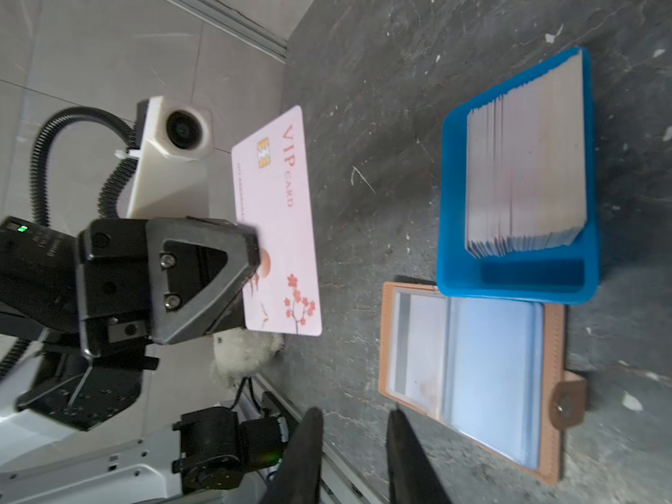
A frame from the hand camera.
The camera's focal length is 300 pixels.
**need width of the small blue plastic tray
(Unit: centimeters)**
Approximately 10 cm.

**What distance separates the small blue plastic tray from the camera? (Unit: centimeters)**
20 cm.

